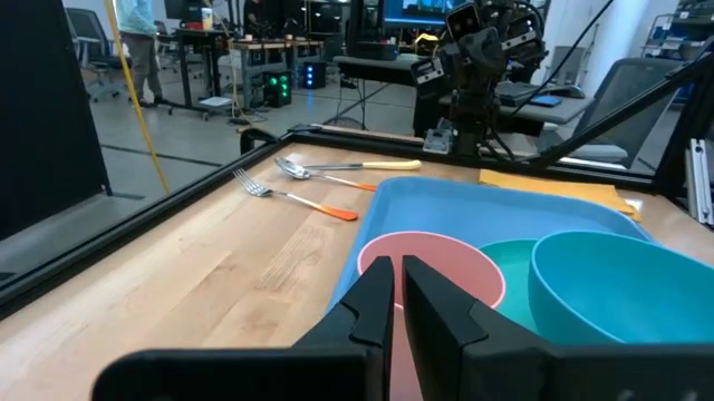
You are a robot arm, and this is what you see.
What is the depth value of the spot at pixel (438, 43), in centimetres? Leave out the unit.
55.3
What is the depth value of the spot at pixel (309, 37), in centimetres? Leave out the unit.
425.8
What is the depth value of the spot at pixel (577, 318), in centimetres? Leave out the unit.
20.4
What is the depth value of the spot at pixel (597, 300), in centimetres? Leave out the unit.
30.9
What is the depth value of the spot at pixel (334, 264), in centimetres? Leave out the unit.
39.2
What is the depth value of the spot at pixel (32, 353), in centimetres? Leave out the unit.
27.3
